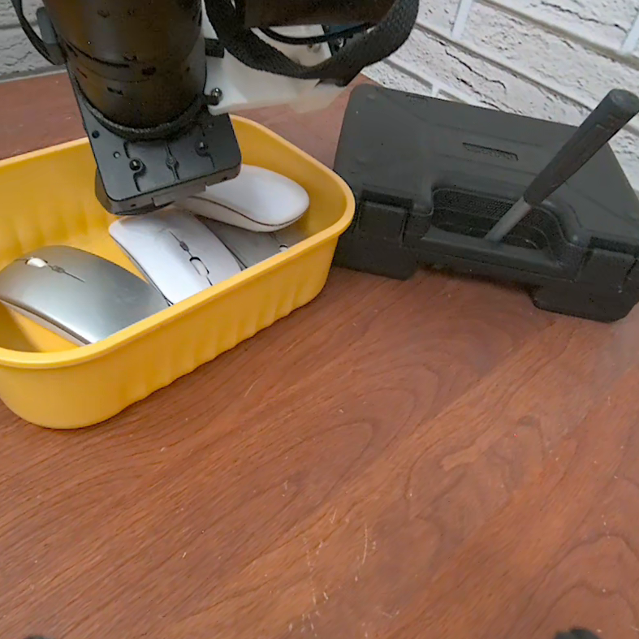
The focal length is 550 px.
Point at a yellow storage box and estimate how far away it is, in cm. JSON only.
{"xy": [147, 382], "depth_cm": 28.8}
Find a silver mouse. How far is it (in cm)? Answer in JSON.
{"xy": [79, 290], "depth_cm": 32.0}
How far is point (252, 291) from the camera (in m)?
0.30
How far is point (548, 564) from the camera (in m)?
0.27
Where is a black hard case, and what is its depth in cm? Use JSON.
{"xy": [491, 206], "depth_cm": 39.8}
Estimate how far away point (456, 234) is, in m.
0.39
